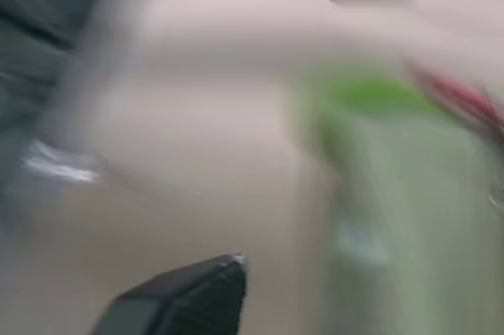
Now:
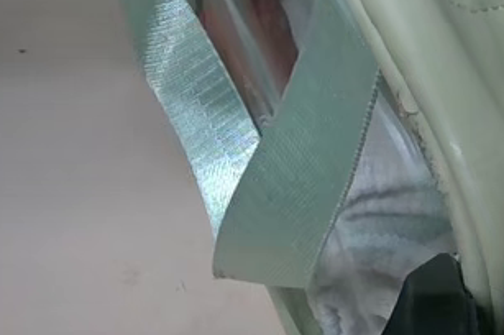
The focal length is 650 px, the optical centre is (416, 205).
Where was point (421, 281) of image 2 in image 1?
on the gripper
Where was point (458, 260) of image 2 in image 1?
on the gripper
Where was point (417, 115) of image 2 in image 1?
moved
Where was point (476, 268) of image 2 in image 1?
moved
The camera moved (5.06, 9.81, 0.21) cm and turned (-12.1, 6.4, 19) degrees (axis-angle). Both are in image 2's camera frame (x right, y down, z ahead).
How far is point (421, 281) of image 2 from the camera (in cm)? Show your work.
Match in image 1: it moves with the camera, so can't triangulate
Depth by eye ~ 8.0 cm
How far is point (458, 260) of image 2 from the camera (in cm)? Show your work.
Match in image 1: it moves with the camera, so can't triangulate
Depth by eye ~ 8.5 cm
